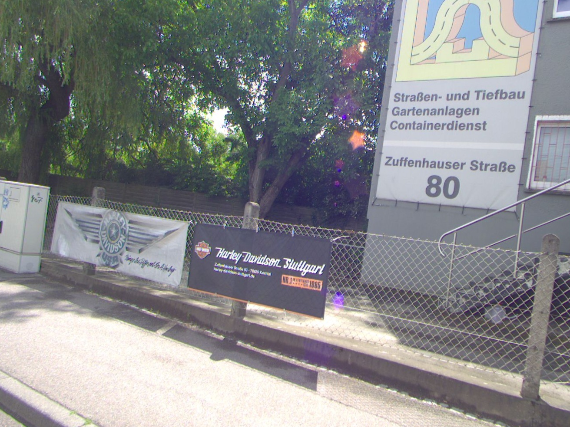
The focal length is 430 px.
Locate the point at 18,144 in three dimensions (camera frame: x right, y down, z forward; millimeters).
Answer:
(-11311, -2829, 19832)

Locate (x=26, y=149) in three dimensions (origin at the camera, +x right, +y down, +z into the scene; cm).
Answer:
(-1105, -265, 1991)

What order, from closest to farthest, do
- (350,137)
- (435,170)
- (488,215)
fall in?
(488,215)
(435,170)
(350,137)

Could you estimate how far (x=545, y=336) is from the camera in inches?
231

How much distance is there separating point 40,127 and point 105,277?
1549cm

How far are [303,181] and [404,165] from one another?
33.1 ft

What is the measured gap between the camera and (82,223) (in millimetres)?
6876

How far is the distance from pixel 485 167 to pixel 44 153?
19224 mm

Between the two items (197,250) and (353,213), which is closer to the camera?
(197,250)

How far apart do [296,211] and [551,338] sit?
12320mm

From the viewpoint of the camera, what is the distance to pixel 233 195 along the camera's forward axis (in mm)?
17647

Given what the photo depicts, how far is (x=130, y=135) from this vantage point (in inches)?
658

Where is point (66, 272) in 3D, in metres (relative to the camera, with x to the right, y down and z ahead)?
(-3.32, 0.89, 6.94)

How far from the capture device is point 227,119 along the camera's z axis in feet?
55.5

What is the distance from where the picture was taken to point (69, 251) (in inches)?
274

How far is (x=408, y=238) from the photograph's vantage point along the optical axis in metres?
9.15

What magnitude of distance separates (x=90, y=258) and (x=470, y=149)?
7189 mm

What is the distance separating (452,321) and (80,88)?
14.5 metres

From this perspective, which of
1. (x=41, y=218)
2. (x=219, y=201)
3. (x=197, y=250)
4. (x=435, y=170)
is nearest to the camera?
(x=197, y=250)

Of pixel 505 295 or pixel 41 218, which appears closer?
pixel 505 295

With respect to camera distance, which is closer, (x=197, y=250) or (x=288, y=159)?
(x=197, y=250)

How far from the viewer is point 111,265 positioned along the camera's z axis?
631cm

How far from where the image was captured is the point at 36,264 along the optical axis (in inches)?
287
